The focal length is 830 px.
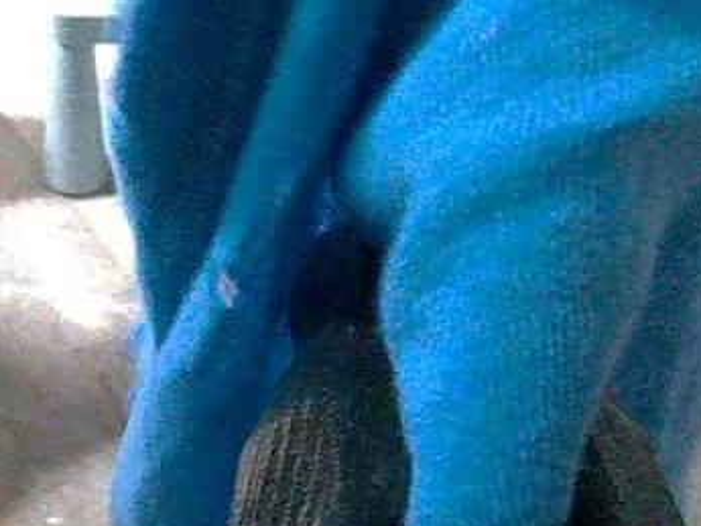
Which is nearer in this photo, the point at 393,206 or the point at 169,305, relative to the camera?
the point at 393,206

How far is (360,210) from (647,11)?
3.0 cm

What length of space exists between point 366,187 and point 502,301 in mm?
22

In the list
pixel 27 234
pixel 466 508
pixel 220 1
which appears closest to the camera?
pixel 466 508

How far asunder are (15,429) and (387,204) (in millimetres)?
901

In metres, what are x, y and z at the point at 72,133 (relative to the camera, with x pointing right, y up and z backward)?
(-0.332, 0.155, -0.977)

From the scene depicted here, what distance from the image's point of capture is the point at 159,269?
9.3cm

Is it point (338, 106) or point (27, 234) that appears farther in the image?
point (27, 234)

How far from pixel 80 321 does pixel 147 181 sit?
92.0 cm

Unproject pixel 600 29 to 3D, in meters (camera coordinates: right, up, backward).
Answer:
(0.019, 0.018, -0.063)

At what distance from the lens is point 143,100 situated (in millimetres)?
83

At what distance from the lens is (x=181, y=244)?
0.299 feet

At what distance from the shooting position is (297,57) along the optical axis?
7.6cm

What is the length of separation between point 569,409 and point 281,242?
36 mm

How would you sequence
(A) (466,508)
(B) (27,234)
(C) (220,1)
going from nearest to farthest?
1. (A) (466,508)
2. (C) (220,1)
3. (B) (27,234)

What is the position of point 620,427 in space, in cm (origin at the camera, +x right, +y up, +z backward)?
(2.3, -1.4, -7.1)

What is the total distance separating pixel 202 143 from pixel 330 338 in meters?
0.025

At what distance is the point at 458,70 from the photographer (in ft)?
0.218

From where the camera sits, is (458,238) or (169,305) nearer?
(458,238)

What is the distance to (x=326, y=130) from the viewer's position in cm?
7.7

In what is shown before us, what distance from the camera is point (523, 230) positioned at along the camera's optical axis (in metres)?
0.058

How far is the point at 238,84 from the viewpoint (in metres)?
0.083

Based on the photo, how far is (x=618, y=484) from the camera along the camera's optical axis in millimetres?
64
